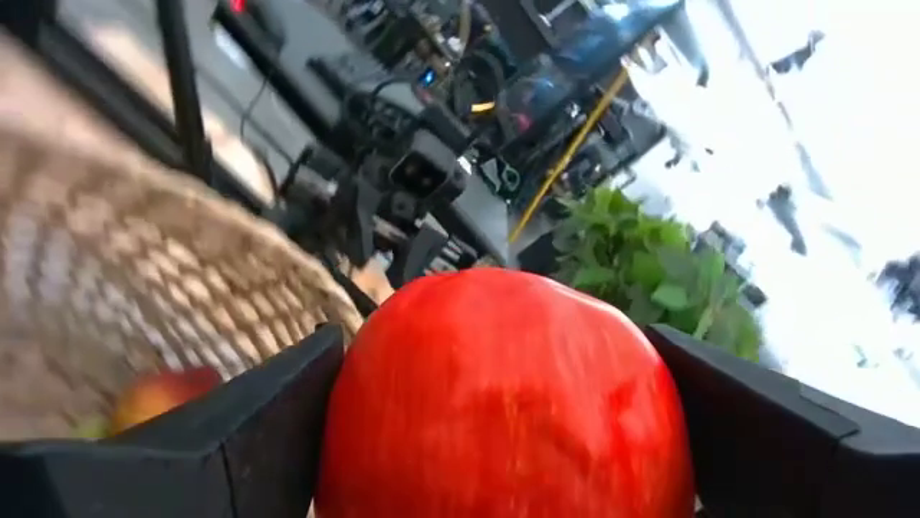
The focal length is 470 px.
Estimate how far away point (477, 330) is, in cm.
8.0
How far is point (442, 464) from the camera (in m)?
0.070
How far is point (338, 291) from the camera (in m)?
0.238
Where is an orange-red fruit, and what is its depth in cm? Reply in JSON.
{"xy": [161, 390], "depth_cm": 31.1}
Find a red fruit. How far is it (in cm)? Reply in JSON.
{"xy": [506, 416], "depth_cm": 7.2}
